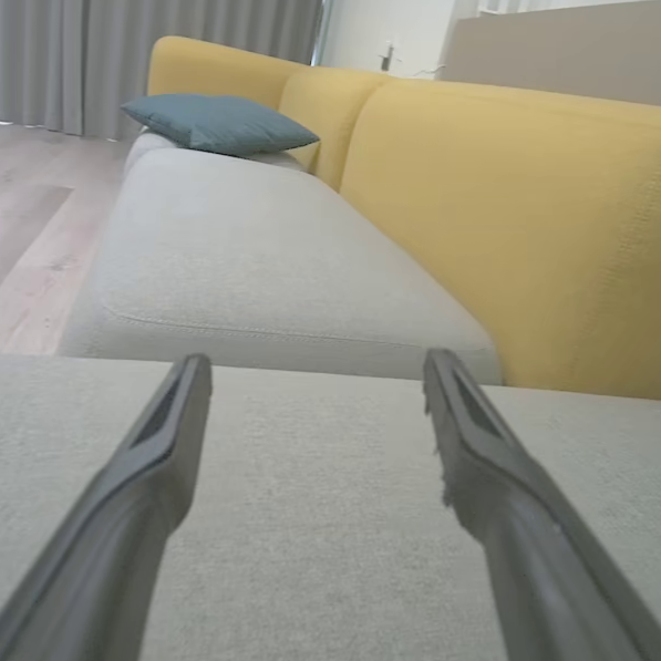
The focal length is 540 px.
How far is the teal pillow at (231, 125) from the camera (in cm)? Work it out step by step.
Real size ≈ 65.2 cm
Opposite edges: (122, 108), (318, 139)
Size in the image = √((318 - 122)² + (139 - 108)²) = 198 px
Depth = focal length · real size / size in the image = 540 · 65.2 / 198 = 177.8 cm
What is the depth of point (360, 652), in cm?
23.7
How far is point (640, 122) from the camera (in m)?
0.669
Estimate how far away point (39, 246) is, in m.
1.587
